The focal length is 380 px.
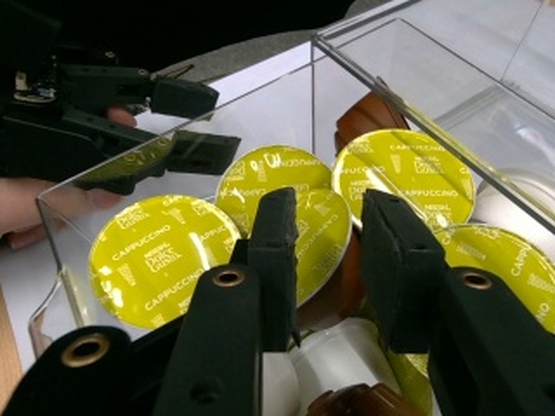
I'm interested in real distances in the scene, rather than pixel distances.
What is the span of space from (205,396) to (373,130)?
132mm

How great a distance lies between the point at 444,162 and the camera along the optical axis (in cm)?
13.8

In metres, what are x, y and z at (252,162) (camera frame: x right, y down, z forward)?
(-0.010, -0.018, 0.152)

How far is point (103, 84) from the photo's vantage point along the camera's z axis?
0.200 meters

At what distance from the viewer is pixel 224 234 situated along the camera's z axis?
0.466 ft

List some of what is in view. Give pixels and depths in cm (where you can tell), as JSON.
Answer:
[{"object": "clear plastic rectangular bin", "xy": [196, 125]}, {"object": "yellow foil-topped coffee capsule", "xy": [313, 229], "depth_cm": 11.6}]

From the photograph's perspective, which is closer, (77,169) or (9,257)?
(77,169)

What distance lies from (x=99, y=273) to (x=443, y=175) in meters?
0.126

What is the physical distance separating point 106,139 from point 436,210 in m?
0.134

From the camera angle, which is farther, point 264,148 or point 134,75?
point 134,75

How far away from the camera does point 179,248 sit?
135 millimetres

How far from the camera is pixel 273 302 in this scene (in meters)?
0.075

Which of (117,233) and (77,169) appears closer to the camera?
(117,233)

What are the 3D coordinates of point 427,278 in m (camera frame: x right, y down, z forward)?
(0.029, 0.014, 0.072)

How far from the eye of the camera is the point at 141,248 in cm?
13.3

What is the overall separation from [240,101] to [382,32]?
0.069 metres

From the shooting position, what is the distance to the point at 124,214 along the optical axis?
0.456 ft

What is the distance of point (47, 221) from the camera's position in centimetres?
12.6
